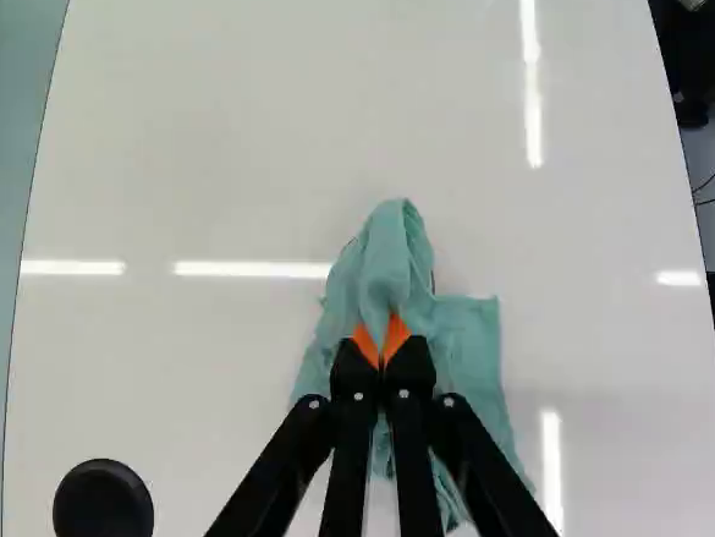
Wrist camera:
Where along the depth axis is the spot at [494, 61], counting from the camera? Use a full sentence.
Measured from the camera, the spot at [494, 61] is 26.6 centimeters away.

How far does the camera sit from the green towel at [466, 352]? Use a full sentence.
Looking through the camera, the green towel at [466, 352] is about 20.1 centimeters away.

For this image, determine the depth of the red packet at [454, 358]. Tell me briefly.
I can't spot any red packet.

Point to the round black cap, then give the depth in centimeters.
[102, 509], 22.2 centimeters

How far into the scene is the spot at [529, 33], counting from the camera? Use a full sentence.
The image puts the spot at [529, 33] at a depth of 26.8 centimeters.

